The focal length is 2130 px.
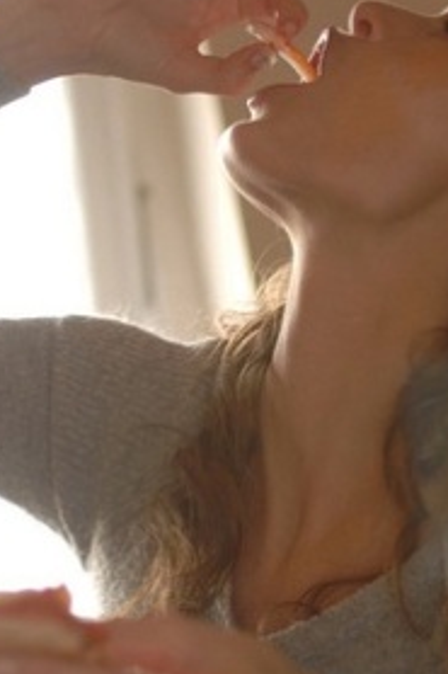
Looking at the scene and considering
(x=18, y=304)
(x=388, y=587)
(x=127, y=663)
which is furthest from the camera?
(x=18, y=304)

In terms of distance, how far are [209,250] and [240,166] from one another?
1190mm

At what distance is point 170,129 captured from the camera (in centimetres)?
296

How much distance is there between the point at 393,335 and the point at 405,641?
0.28 metres

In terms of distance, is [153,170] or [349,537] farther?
[153,170]

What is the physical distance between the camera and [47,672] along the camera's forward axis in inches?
38.5

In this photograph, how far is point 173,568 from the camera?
1592 millimetres

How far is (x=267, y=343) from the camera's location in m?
1.74

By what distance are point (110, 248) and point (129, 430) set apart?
1.24 metres

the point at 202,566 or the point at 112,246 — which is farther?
the point at 112,246

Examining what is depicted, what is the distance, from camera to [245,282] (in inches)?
104

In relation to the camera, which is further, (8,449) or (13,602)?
(8,449)

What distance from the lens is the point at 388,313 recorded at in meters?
1.66

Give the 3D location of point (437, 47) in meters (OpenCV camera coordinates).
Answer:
(0.17, -0.23, 1.70)

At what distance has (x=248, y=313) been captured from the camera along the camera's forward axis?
5.98 feet

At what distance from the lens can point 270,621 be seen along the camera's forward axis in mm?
1535

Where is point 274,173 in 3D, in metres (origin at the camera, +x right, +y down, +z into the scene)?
(0.04, -0.13, 1.63)

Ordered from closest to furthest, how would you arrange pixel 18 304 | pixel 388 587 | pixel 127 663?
pixel 127 663, pixel 388 587, pixel 18 304

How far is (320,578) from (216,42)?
115 cm

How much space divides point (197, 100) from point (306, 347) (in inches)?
45.1

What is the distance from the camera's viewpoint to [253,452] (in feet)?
5.43

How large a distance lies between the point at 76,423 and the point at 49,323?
10cm

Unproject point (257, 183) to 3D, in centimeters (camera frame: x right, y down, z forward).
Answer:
(3, -12, 165)
